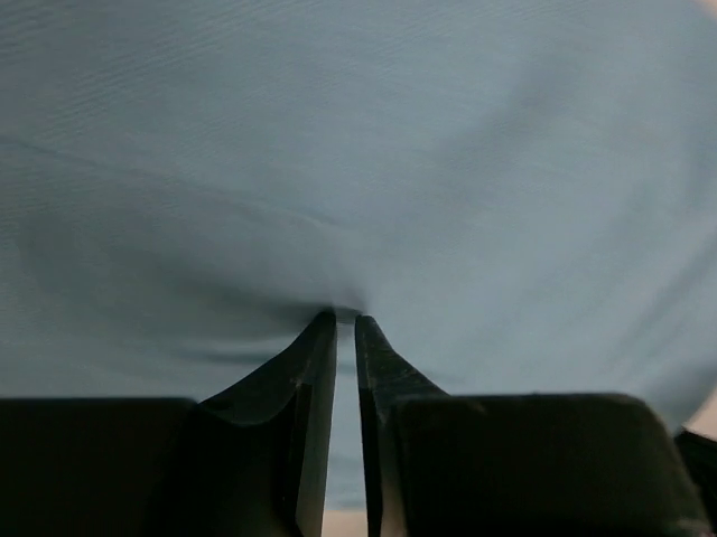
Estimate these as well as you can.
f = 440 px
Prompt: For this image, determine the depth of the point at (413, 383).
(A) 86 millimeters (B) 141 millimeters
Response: (A)

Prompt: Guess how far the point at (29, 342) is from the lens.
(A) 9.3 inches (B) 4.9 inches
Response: (B)

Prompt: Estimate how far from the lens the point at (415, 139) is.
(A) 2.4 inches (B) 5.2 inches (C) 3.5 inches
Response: (B)

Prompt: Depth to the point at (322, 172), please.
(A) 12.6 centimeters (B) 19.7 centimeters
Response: (A)

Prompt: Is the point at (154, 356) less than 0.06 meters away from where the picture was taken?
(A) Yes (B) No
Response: (B)

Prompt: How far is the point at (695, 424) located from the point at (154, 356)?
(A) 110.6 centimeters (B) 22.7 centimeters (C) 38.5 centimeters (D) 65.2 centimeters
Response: (C)

